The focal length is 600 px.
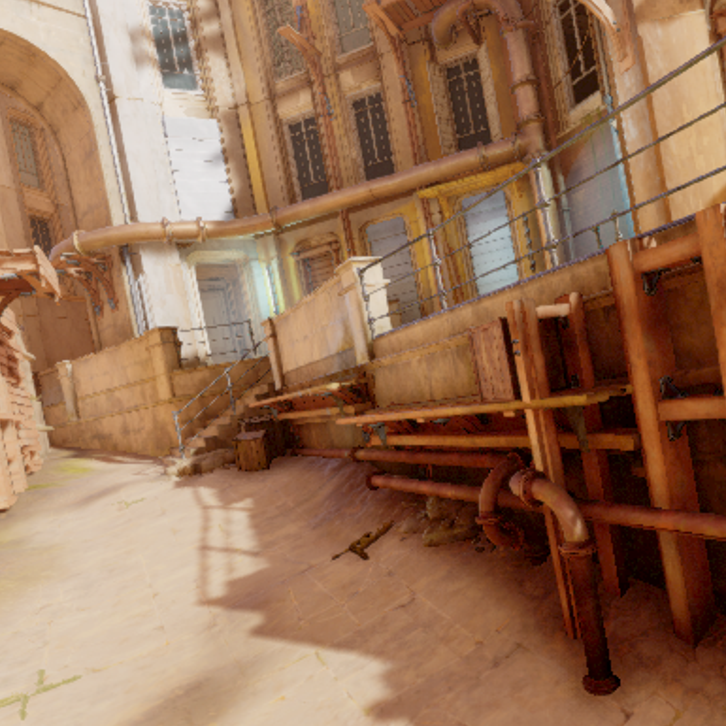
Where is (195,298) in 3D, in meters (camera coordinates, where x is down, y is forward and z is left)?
(-1.82, 18.92, 4.79)

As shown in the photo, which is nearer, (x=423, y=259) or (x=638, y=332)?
(x=638, y=332)

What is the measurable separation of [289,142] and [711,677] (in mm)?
18863

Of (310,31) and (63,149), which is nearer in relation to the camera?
(310,31)

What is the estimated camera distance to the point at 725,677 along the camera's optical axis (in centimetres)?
340

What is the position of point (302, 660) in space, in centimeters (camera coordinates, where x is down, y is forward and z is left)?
(261, 523, 50)

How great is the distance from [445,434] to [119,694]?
12.5 ft

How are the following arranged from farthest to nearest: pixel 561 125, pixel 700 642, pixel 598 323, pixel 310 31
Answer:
pixel 310 31
pixel 561 125
pixel 598 323
pixel 700 642

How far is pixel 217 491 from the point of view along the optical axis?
10.9m

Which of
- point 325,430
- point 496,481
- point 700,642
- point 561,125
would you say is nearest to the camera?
point 700,642

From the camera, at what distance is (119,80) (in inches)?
730

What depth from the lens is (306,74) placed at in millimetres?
19090

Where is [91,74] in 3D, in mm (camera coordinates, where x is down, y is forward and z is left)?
(-7955, 18636, 7350)

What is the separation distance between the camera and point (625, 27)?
8.62m

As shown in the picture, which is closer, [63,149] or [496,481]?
[496,481]

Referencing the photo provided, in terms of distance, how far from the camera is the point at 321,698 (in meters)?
4.63

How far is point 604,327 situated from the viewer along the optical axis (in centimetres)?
450

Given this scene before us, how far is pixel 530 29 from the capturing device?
14551mm

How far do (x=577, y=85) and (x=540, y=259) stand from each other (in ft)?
16.8

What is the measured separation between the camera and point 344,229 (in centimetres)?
1810

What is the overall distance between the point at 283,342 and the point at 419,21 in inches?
397

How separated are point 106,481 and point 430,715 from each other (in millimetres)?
11213

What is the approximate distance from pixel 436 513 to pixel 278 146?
1566cm
